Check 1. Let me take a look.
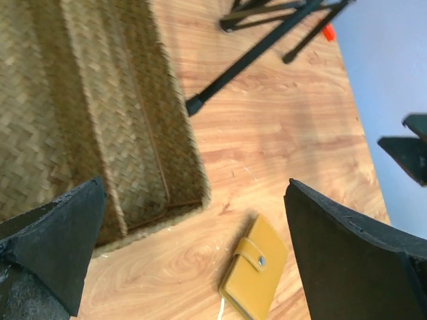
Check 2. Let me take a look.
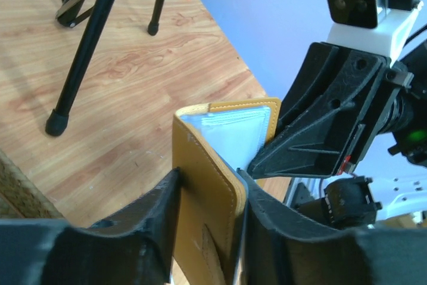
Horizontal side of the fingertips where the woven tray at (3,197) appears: left
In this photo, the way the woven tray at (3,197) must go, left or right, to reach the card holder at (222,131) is right.
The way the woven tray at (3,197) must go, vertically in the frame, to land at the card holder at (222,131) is up.
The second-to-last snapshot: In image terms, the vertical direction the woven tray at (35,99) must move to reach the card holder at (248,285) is down.
